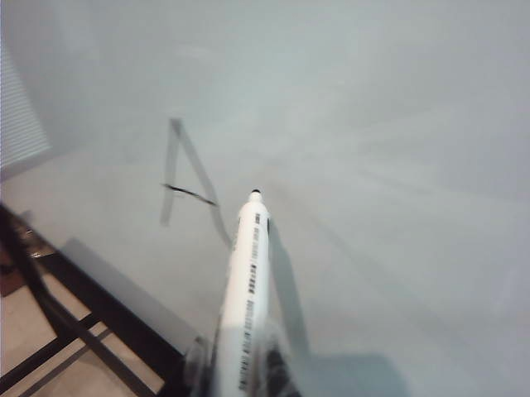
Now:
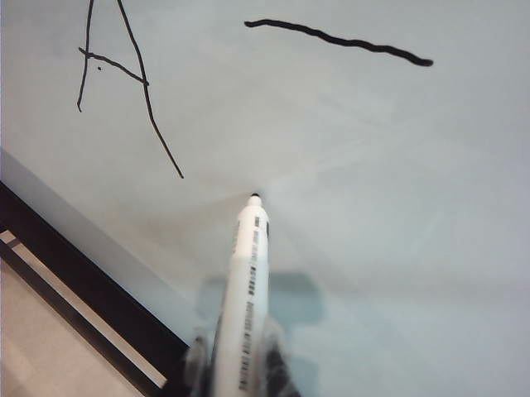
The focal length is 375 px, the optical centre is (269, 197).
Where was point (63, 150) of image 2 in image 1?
[149, 253]
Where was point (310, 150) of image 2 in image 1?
[338, 249]
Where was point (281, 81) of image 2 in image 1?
[309, 203]
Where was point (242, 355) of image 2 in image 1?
moved
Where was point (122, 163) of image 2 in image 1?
[197, 262]
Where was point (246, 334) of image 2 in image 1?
moved
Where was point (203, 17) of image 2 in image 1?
[250, 164]
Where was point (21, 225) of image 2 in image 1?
[112, 317]
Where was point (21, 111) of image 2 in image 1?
[116, 225]
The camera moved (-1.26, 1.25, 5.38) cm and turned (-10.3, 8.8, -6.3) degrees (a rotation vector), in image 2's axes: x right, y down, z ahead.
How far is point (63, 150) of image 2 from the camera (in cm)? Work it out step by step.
Same point in image 1: (149, 253)
Lens distortion: small
Corrected for the turn = (149, 253) rotated by (10.3, -8.8, 6.3) degrees = (81, 169)
Disparity in y = 169 - 150 = 19 px
Pixels from centre = 169 - 197 = -28 px
Depth = (focal length * move down - pixels from centre * move ahead) / disparity = (375 * 1.25 - (-28) * 5.38) / 19 = (468.75 - (-150.64)) / 19 = 619.39 / 19 = 32.6 cm
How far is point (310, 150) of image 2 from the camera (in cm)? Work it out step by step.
Same point in image 1: (338, 249)
Lens distortion: small
Corrected for the turn = (338, 249) rotated by (10.3, -8.8, 6.3) degrees = (277, 185)
Disparity in y = 185 - 150 = 35 px
Pixels from centre = 185 - 197 = -12 px
Depth = (focal length * move down - pixels from centre * move ahead) / disparity = (375 * 1.25 - (-12) * 5.38) / 35 = (468.75 - (-64.56)) / 35 = 533.31 / 35 = 15.2 cm
